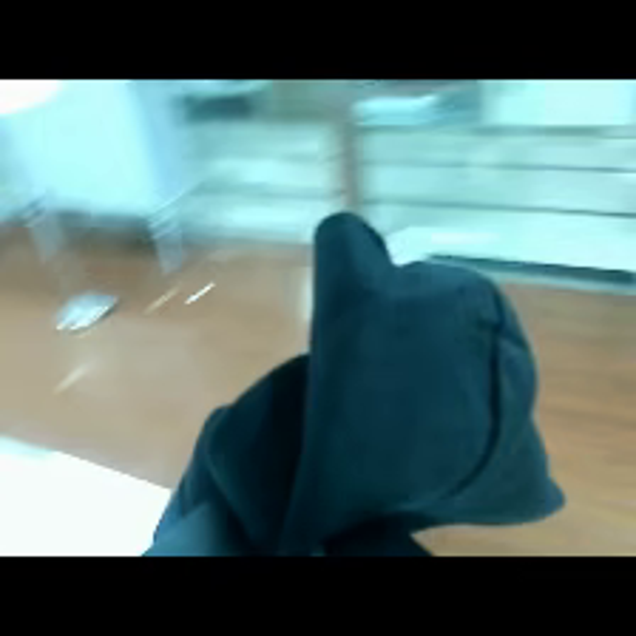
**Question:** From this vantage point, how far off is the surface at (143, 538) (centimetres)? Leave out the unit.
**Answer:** 78.0

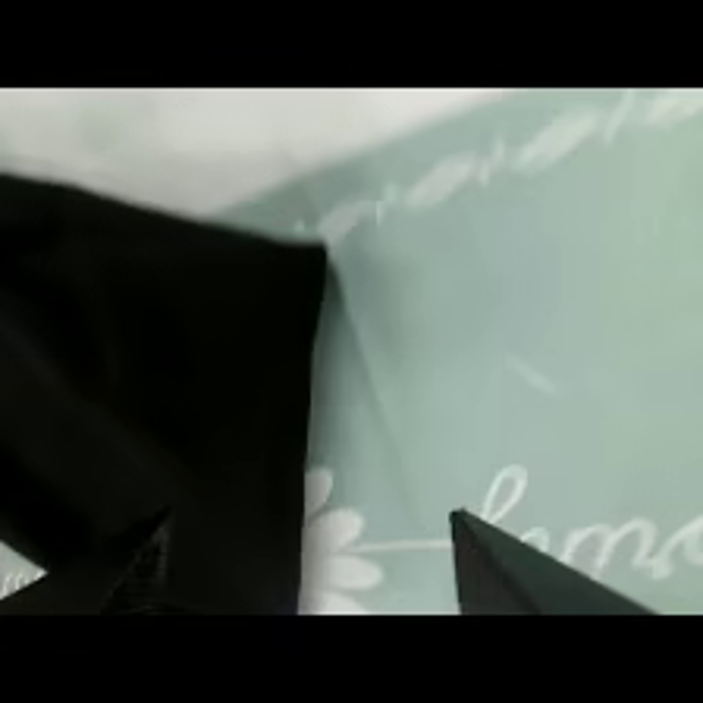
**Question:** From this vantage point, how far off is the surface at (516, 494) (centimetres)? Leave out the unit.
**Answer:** 23.2

